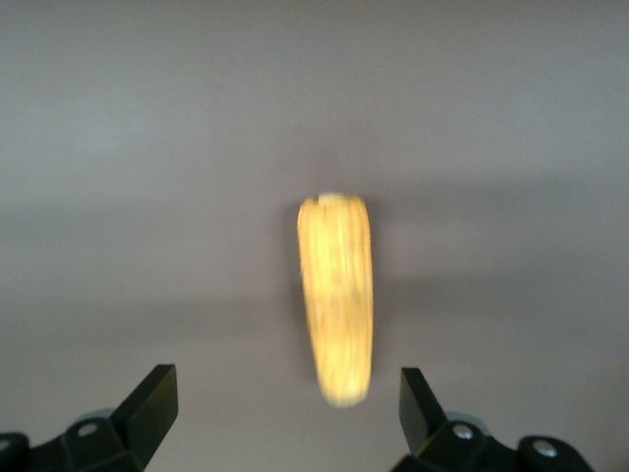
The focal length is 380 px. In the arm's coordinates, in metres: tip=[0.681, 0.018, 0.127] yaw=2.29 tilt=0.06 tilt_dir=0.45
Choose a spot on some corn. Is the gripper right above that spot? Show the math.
Corn: at (336, 305)
Spot straight below the gripper: (302, 294)
Offset right in the image ~ 0.023 m
Offset up in the image ~ -0.004 m
Image right, in the arm's axes = (cos(yaw), sin(yaw)) = (cos(2.29), sin(2.29)) = (-0.659, 0.752)
Image up, in the arm's axes = (-sin(yaw), cos(yaw)) = (-0.752, -0.659)
Move = offset right * image right + offset up * image up = 0.023 * (-0.659, 0.752) + (-0.004) * (-0.752, -0.659) = (-0.012, 0.020) m
New position = tip + move = (0.681, 0.018) + (-0.012, 0.020) = (0.669, 0.038) m
Distance to move = sqrt((-0.012)**2 + 0.020**2) = 0.023 m
Lined up (within 0.02 m)? 0.023 >= 0.02, so no
